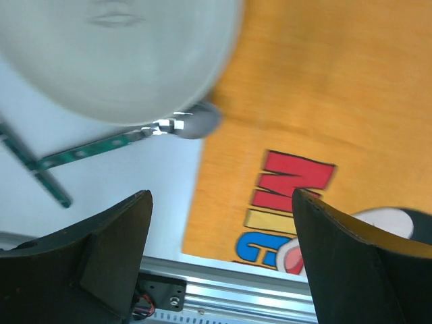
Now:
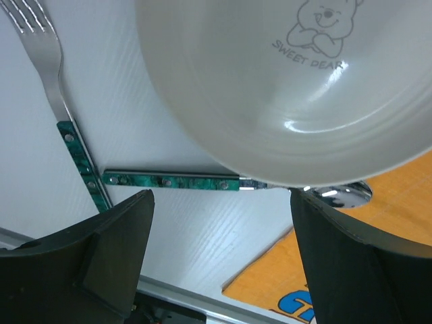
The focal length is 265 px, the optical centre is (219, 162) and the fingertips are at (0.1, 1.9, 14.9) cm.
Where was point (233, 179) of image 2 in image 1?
[120, 136]
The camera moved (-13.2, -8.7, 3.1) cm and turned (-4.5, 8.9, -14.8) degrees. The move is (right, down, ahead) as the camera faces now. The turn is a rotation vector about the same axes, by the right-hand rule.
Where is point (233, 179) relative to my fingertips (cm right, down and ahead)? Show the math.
In image 1: (120, 136)
Lens distortion: small
Without the rotation = (120, 136) rotated by (4.5, -8.9, 14.8) degrees = (82, 80)
Disparity in x = 82 − 233 = -151 px
Pixels from centre = 82 − 219 = -137 px
Depth = (focal length × move right − pixels from centre × move ahead) ÷ disparity = (265 × (-13.2) − (-137) × 3.1) ÷ (-151) = (-3498 − (-424.7)) ÷ (-151) = -3073.3 ÷ (-151) = 20.4 cm
Right of the camera = (x − centre x) × depth ÷ focal length = (233 − 219) × 20.4 ÷ 265 = 1.1 cm
Down from the camera = (y − centre y) × depth ÷ focal length = (179 − 162) × 20.4 ÷ 265 = 1.3 cm
Offset = (right, down, depth) − fingertips = (1.1, 1.3, 20.4) − (0.1, 1.9, 14.9) = (1.0, -0.6, 5.5) cm
Between the fingers? no
